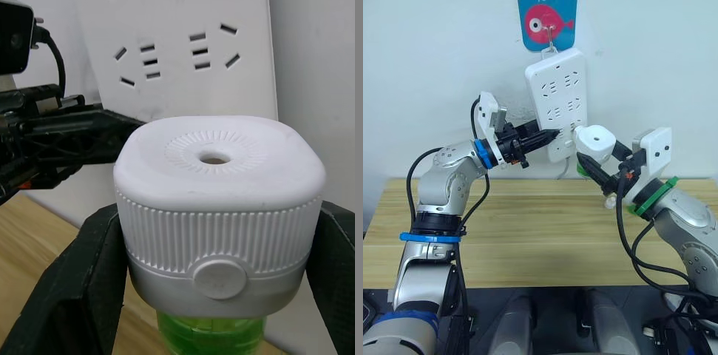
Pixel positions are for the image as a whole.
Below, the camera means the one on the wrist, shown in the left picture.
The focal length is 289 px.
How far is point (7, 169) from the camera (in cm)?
14.8
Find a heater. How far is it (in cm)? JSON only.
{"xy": [219, 214], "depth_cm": 6.3}
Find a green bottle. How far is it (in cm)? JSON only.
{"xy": [210, 335], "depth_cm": 8.7}
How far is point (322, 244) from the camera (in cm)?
8.0
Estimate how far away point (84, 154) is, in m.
0.148
